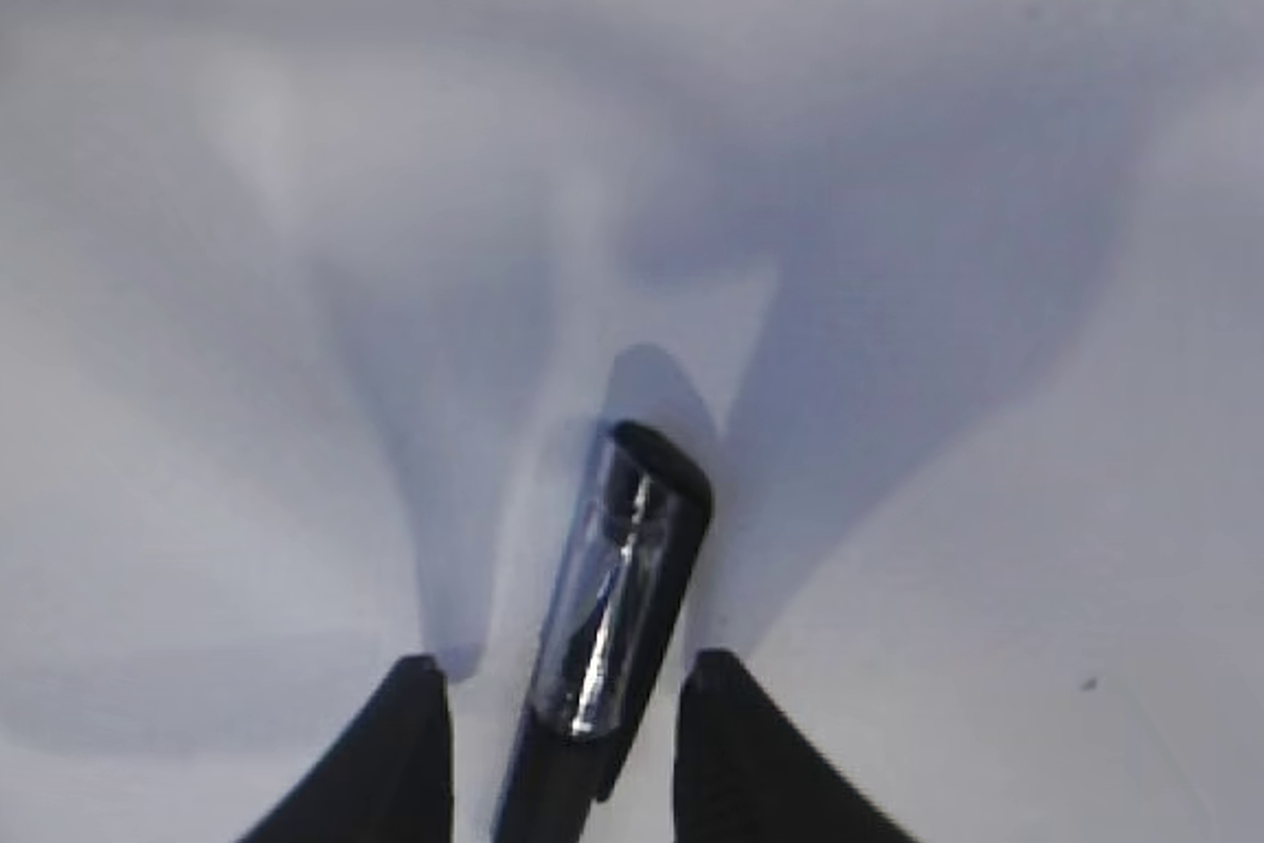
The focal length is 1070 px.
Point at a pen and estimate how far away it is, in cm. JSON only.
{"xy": [646, 499], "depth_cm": 10.8}
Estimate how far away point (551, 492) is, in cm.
11.6
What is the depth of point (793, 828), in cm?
8.1
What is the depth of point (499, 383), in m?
0.110
